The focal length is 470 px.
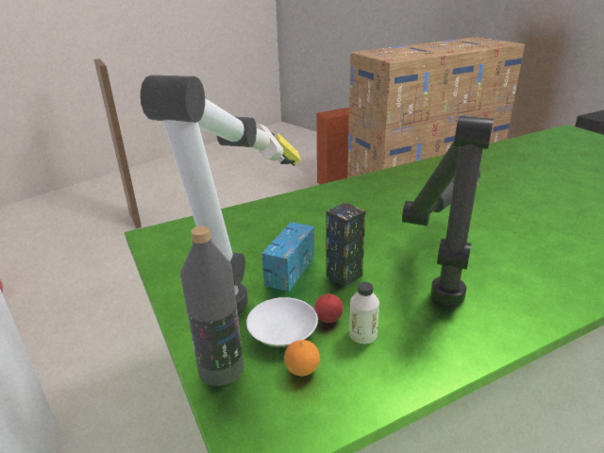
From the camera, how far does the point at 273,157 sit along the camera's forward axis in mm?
1295

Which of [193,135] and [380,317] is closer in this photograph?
[193,135]

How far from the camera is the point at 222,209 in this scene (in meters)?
1.516

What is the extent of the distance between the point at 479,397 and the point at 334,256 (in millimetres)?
875

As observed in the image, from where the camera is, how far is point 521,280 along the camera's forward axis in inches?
45.28

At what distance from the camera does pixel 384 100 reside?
2.102 meters

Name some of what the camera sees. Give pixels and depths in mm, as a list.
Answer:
- bottle (363, 314): 939 mm
- sponge (288, 149): 1428 mm
- box (344, 243): 1086 mm

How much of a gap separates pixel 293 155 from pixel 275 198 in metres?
0.194

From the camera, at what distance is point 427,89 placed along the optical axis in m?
2.158

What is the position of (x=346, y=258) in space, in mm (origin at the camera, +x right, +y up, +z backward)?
(104, -74, -1107)

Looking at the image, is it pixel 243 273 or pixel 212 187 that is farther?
pixel 243 273

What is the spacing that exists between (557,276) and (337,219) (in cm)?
56.7

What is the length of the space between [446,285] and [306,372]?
394mm

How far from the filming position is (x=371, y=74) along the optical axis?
7.024 ft

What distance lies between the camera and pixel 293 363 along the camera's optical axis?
875 millimetres

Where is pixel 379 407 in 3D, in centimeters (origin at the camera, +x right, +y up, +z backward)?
(13.7, -31.9, -83.8)

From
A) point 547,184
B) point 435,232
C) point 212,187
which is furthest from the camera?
point 547,184

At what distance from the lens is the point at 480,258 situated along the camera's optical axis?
1.240 metres
